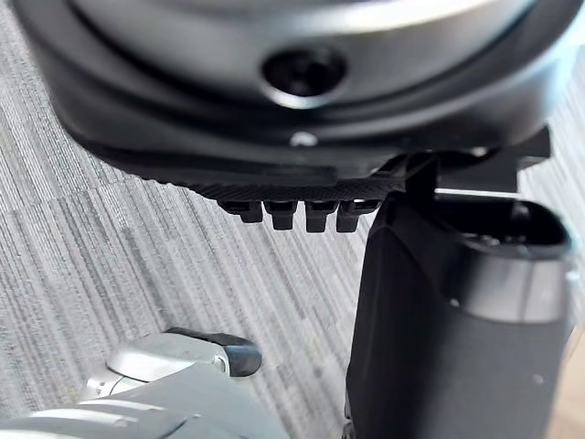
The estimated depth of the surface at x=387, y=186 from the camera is 7.6 cm.
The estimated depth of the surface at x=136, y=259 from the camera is 51.6 cm.
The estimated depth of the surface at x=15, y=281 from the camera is 43.7 cm.
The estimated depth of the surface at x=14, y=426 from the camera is 11.2 cm.
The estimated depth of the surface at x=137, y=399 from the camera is 15.4 cm.
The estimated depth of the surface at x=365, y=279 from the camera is 7.5 cm.
